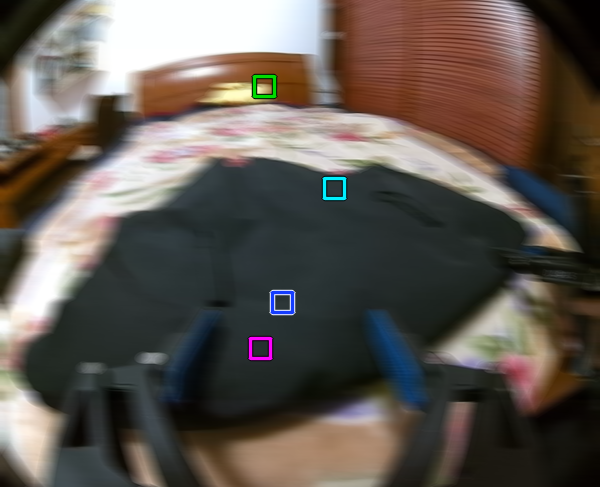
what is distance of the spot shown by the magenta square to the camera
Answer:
I'd say 0.109 metres.
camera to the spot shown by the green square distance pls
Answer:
About 1.387 metres from the camera.
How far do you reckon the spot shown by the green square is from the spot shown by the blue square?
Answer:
1.727 metres
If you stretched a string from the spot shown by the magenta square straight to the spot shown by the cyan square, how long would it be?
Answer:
~0.203 metres
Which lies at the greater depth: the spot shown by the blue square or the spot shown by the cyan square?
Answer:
The more distant is the spot shown by the cyan square.
